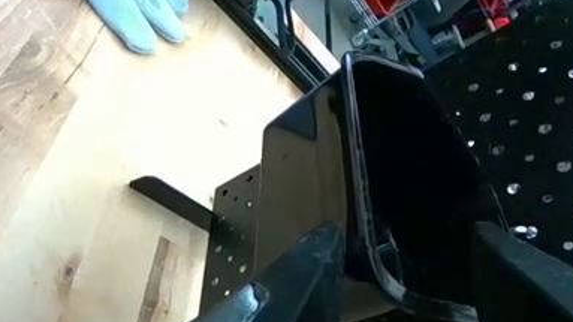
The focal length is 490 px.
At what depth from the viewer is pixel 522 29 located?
0.279 metres

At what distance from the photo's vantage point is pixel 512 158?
22.8 centimetres

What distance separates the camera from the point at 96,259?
314 millimetres

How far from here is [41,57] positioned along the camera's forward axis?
13.85 inches

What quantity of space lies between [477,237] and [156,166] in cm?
32.5

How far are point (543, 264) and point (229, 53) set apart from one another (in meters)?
0.512

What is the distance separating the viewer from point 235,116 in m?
0.510

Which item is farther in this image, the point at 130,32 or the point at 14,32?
the point at 130,32

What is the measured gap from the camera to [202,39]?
524 millimetres

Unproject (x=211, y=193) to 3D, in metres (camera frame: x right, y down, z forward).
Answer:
(-0.062, 0.028, 0.426)

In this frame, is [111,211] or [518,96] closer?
[518,96]

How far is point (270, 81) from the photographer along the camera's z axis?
23.82 inches

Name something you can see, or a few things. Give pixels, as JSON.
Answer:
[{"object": "black bin", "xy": [379, 184]}]

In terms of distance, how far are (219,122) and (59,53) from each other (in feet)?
0.512

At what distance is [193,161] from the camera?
42.6cm

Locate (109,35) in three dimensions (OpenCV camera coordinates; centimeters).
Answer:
(-14.1, -10.3, 41.6)

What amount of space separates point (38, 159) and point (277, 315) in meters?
0.291

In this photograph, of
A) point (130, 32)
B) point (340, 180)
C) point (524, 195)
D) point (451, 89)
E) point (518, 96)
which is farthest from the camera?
point (130, 32)
